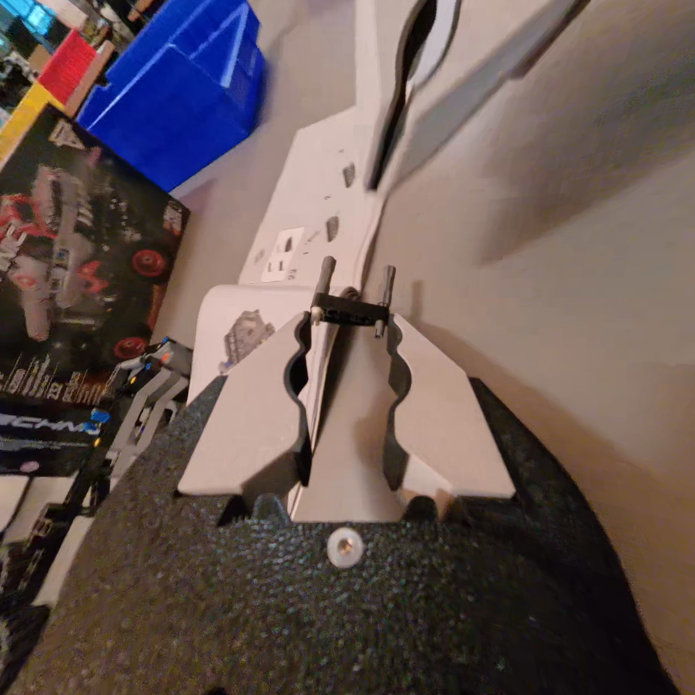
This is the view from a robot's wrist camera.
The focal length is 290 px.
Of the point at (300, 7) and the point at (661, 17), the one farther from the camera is the point at (300, 7).
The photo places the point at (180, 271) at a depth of 13.1 in.
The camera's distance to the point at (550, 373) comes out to 5.1 in.
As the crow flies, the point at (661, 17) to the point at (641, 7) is 0.7 in.
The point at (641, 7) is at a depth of 6.6 in.
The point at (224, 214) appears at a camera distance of 12.9 in.
